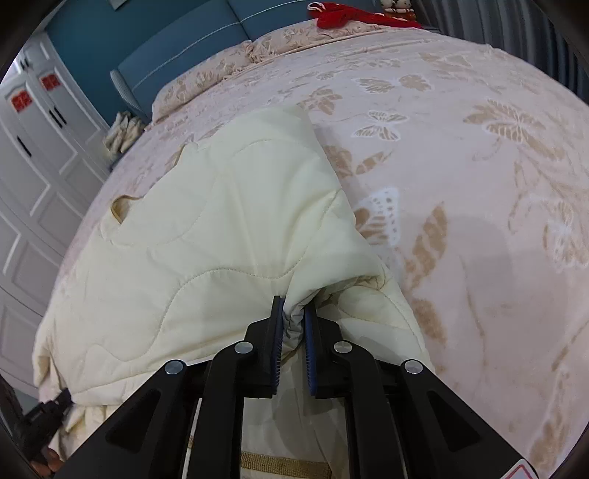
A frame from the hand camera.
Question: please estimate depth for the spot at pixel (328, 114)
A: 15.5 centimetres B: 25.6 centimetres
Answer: B

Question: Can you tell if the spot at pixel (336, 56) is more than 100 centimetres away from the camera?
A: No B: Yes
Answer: A

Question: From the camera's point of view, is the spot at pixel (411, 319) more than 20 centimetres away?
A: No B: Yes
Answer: A

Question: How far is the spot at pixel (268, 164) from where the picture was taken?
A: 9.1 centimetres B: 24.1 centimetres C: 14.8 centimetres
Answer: C

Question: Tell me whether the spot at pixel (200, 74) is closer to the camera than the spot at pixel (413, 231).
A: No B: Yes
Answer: A

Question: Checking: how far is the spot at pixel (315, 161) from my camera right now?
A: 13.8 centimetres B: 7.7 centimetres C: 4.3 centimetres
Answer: A

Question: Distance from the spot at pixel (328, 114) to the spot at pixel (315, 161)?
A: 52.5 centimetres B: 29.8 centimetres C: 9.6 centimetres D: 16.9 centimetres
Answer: D

